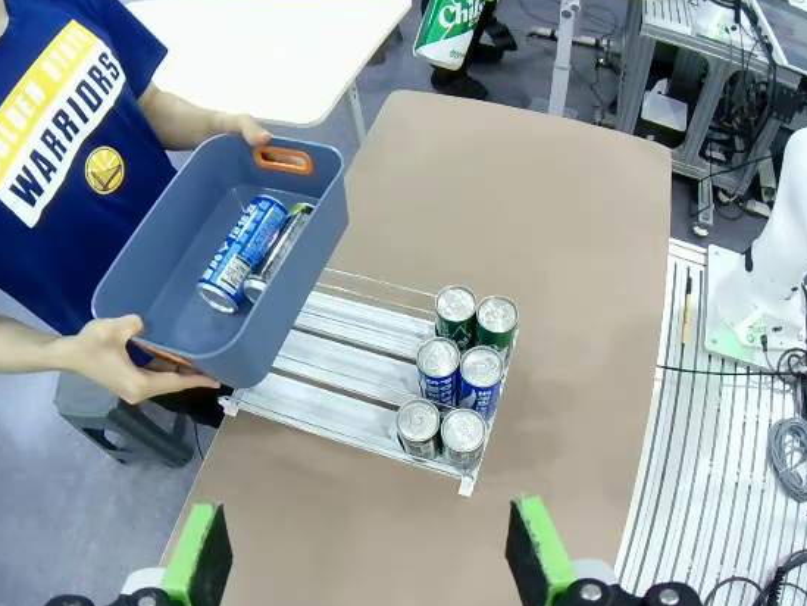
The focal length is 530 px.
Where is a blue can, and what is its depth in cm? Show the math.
Pixel: (244, 249)
Edge pixels: (211, 307), (273, 199)
Size in pixels = √((273 - 211)² + (307 - 199)²) = 125 px
Physical size ≈ 14.0 cm
Distance from the camera = focal length · physical size / size in pixels = 530 · 14.0 / 125 = 59.4 cm
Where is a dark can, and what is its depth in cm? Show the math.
Pixel: (437, 356)
Edge pixels: (419, 375), (457, 375)
Size in pixels = 457 - 419 = 38 px
Physical size ≈ 4.4 cm
Distance from the camera = focal length · physical size / size in pixels = 530 · 4.4 / 38 = 61.4 cm
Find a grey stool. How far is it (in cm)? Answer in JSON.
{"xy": [88, 406], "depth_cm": 137.0}
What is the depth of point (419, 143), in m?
0.964
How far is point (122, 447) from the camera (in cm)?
171.0
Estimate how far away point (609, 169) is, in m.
0.884
